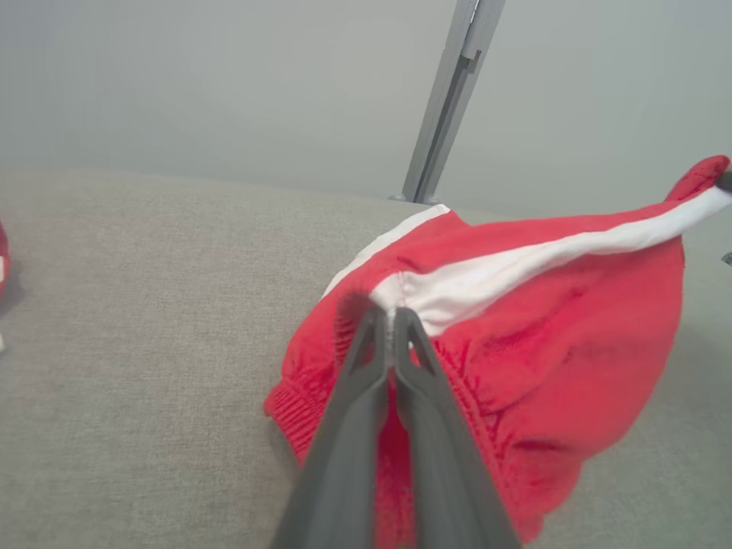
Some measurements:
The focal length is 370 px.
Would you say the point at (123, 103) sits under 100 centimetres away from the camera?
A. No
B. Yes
B
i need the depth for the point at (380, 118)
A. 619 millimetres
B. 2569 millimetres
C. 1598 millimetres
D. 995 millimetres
A
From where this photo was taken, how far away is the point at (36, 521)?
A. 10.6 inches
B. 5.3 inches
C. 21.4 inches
B
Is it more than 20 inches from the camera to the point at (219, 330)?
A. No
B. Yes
A
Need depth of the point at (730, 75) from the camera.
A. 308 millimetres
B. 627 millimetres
B
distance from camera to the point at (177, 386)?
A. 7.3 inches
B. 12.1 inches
A
